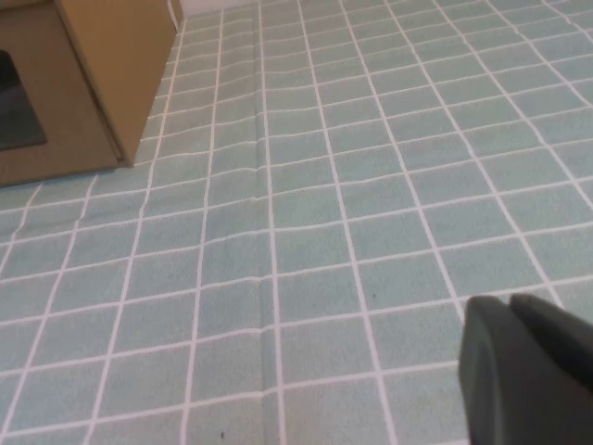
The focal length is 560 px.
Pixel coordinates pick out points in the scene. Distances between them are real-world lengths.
Operator: Please give distance of the point at (21, 301) from the point at (261, 251).
Robot: 6.1 inches.
Operator: Measure the point at (94, 255) to the point at (391, 297), straight line.
Robot: 8.0 inches.
Operator: What distance separates the point at (275, 408) from the camera?
Robot: 10.5 inches.
Operator: Say how much deeper the point at (21, 301) sits than the point at (541, 324).
Robot: 10.2 inches.
Operator: camera to the point at (312, 108) distance pls
Robot: 18.7 inches.
Operator: Please determine how far apart the point at (275, 408) and the point at (541, 324) are.
Robot: 7.5 inches.
Operator: What's the depth to the point at (94, 255)?
Robot: 15.0 inches.
Operator: Of the two, the point at (391, 297) and the point at (261, 251), which one is farther back?
Robot: The point at (261, 251).
